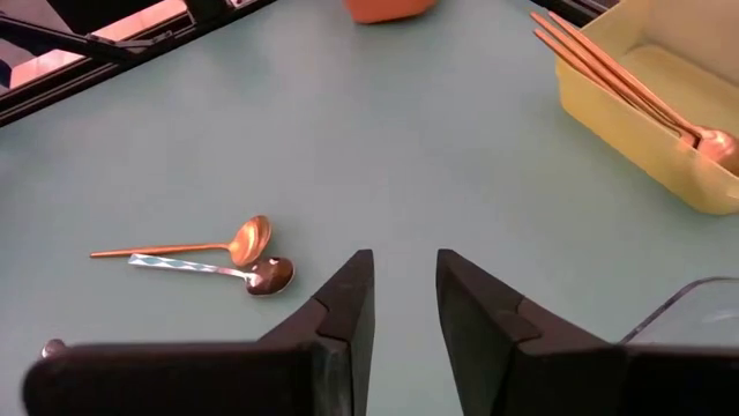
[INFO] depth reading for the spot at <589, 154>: 34.4 cm
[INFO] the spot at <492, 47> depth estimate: 44.1 cm
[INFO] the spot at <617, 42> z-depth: 36.2 cm
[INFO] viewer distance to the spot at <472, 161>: 36.3 cm
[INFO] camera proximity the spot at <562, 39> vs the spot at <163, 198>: the spot at <562, 39>
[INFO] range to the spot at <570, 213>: 31.7 cm
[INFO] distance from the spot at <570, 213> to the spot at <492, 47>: 23.1 cm
